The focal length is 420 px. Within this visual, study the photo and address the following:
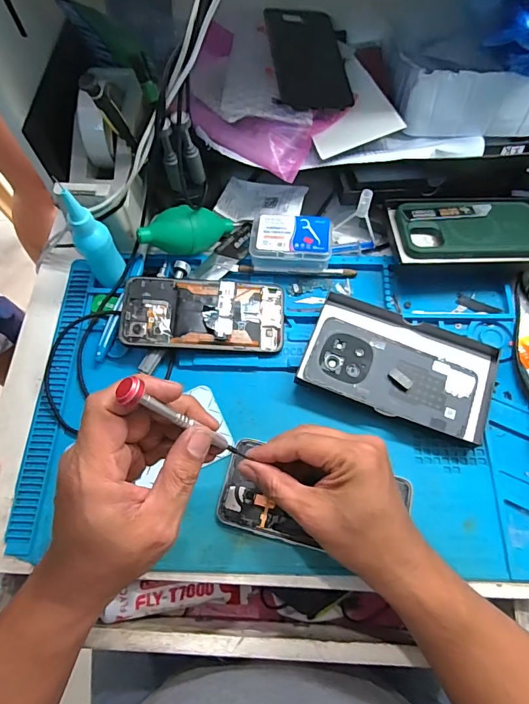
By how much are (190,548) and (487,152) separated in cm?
48.5

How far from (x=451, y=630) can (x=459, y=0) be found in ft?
1.86

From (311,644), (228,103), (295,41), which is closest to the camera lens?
(311,644)

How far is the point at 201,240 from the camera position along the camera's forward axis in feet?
1.51

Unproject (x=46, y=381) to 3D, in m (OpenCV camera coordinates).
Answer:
(-0.215, 0.030, 0.417)

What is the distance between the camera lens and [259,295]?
0.44 metres

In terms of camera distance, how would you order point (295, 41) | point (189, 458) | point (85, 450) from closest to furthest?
point (85, 450)
point (189, 458)
point (295, 41)

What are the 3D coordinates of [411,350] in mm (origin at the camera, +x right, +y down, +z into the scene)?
(146, -1, 417)

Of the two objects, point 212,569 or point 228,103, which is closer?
point 212,569

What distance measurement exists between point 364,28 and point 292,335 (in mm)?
377

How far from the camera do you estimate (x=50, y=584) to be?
0.849 ft

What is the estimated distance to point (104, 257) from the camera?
16.81 inches

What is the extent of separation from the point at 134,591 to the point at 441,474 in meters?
0.30

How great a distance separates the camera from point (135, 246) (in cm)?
45.8

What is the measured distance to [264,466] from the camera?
1.057 ft

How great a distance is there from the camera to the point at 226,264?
46.9 centimetres

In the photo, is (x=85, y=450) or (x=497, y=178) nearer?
(x=85, y=450)

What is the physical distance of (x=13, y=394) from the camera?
42.2cm

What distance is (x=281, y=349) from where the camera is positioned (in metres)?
0.42

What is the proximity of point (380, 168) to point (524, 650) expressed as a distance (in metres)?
0.43

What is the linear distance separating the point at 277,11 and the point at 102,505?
533 millimetres

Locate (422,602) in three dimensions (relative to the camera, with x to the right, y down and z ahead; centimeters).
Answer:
(10.6, 17.0, 27.6)
